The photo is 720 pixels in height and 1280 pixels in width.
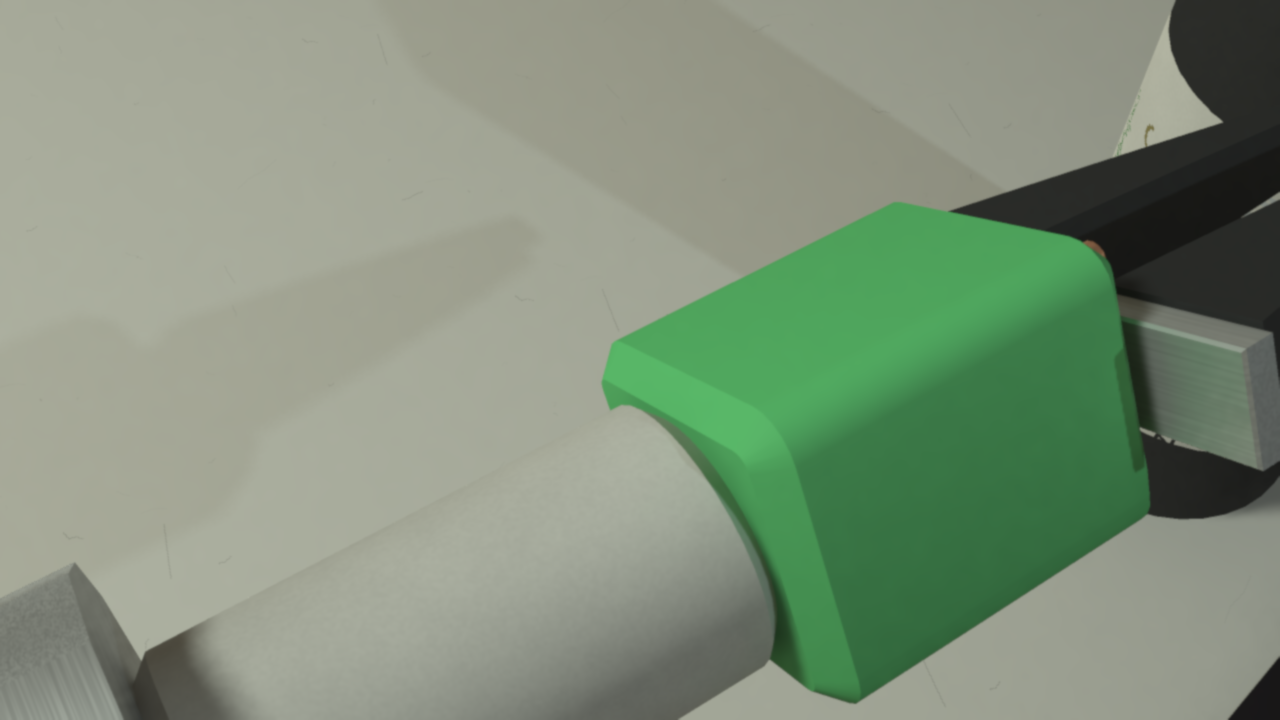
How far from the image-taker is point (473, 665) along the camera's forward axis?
0.165m

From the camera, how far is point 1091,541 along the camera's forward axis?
199 mm

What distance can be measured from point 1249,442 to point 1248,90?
0.159 metres

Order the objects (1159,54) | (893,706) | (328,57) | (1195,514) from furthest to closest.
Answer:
(328,57) > (1195,514) > (893,706) > (1159,54)

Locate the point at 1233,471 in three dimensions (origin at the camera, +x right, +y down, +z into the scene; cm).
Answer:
(18.1, 3.4, 41.5)

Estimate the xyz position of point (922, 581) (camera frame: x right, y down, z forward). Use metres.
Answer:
(0.039, 0.030, 0.185)

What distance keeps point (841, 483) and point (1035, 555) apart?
0.125ft

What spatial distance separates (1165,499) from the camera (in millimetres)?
430

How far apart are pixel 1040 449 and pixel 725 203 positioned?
33.8 cm

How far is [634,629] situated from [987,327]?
0.062 meters

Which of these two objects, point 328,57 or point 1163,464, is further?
point 328,57

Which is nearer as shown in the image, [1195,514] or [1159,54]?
[1159,54]

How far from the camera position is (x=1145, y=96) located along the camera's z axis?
35.9cm

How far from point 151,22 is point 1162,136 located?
0.422 meters

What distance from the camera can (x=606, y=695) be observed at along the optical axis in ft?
0.563

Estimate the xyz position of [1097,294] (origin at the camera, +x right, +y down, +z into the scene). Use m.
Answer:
(0.063, -0.009, 0.188)

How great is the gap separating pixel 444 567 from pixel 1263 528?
0.349 metres

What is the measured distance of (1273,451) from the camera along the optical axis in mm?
186

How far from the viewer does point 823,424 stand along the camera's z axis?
172 millimetres

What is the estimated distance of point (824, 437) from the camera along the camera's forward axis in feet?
0.565

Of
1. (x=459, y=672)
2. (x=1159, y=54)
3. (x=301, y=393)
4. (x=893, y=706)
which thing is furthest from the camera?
(x=301, y=393)

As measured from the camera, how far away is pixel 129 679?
0.171 metres
